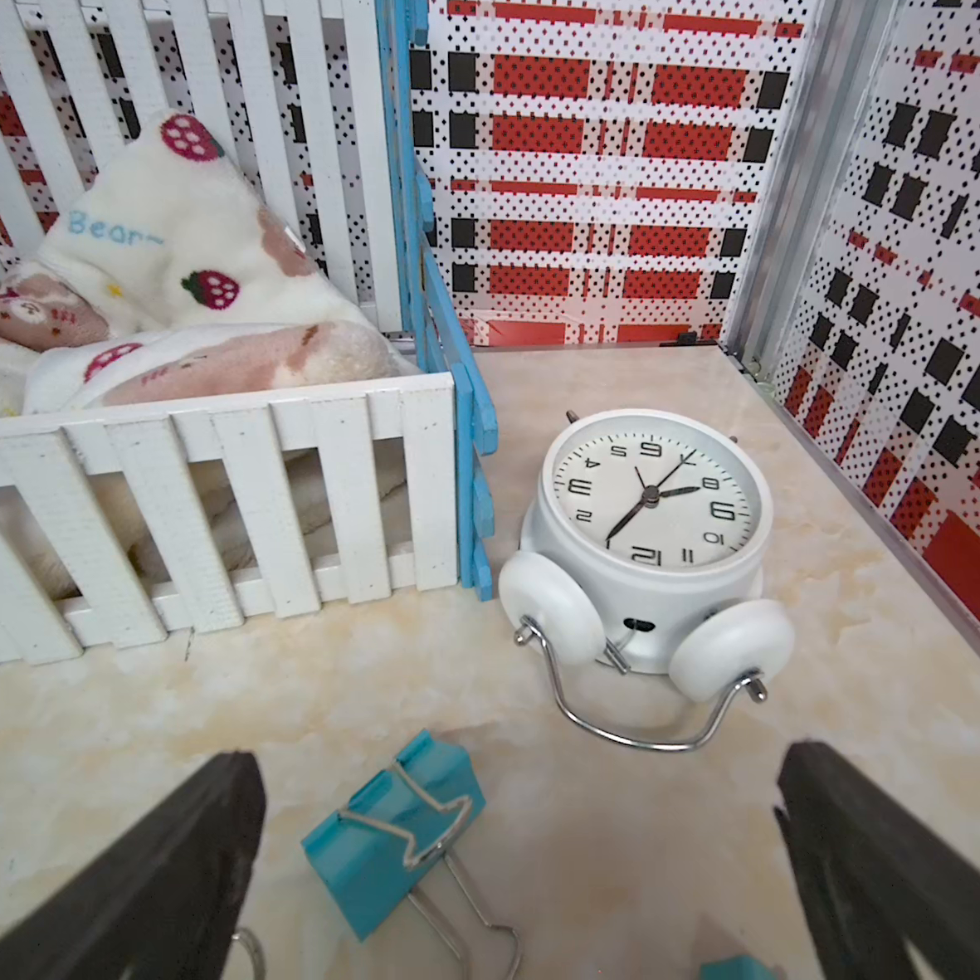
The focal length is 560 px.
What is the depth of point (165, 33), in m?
0.33
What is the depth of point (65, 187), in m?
0.36
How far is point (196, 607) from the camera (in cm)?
23.1
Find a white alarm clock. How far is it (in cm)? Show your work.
Position in the image: (633, 577)
Endpoints: (502, 600), (763, 557)
Size in pixels = sqrt((763 - 502)^2 + (600 - 557)^2) = 265 px
Physical size: about 10.4 cm
Distance from the camera = focal length * physical size / size in pixels = 560 * 10.4 / 265 = 22.0 cm
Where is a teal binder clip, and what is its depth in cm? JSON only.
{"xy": [395, 829], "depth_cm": 16.5}
